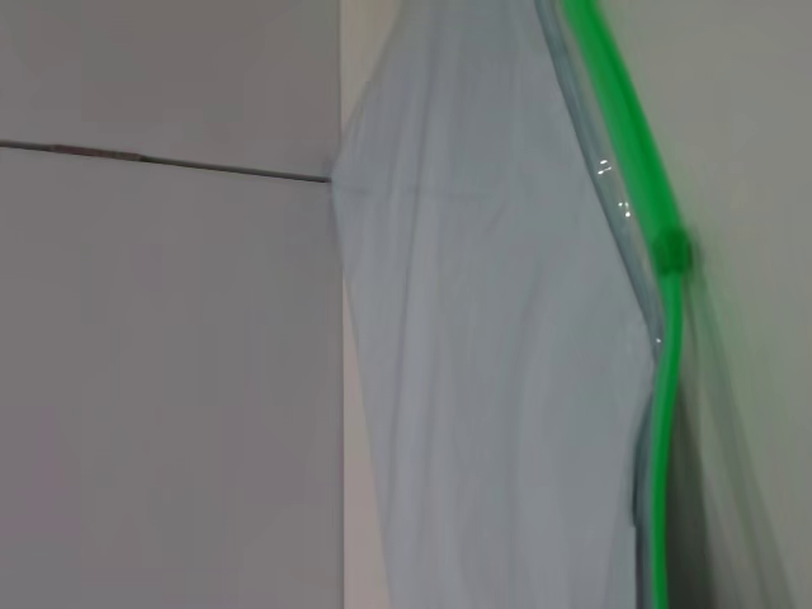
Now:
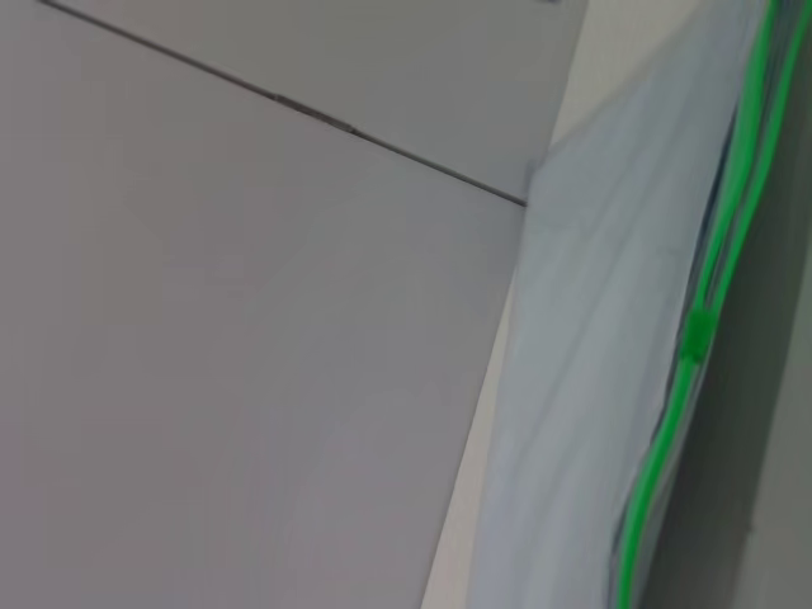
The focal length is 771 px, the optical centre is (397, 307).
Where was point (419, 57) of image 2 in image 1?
[185, 69]
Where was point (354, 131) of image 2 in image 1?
[141, 158]
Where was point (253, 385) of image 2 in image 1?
[114, 429]
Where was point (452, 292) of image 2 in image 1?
[285, 283]
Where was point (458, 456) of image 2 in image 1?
[334, 430]
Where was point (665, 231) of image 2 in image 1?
[433, 185]
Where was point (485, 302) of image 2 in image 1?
[319, 283]
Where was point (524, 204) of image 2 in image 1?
[328, 181]
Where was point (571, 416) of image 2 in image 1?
[406, 371]
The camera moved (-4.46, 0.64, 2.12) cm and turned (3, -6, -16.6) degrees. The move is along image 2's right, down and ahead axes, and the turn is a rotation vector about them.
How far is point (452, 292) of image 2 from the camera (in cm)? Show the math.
Same point in image 1: (285, 283)
Lens distortion: small
Corrected for the turn = (285, 283) rotated by (-3, 6, 16.6) degrees = (371, 304)
Disparity in x = 371 − 452 = -81 px
Pixels from centre = 371 − 397 = -26 px
Depth = (focal length × move right − pixels from centre × move ahead) ÷ disparity = (771 × (-4.46) − (-26) × 2.12) ÷ (-81) = (-3438.66 − (-55.12)) ÷ (-81) = -3383.54 ÷ (-81) = 41.8 cm
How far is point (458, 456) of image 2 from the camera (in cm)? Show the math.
Same point in image 1: (334, 430)
Lens distortion: small
Corrected for the turn = (334, 430) rotated by (-3, 6, 16.6) degrees = (375, 459)
Disparity in x = 375 − 458 = -83 px
Pixels from centre = 375 − 397 = -22 px
Depth = (focal length × move right − pixels from centre × move ahead) ÷ disparity = (771 × (-4.46) − (-22) × 2.12) ÷ (-83) = (-3438.66 − (-46.64)) ÷ (-83) = -3392.02 ÷ (-83) = 40.9 cm
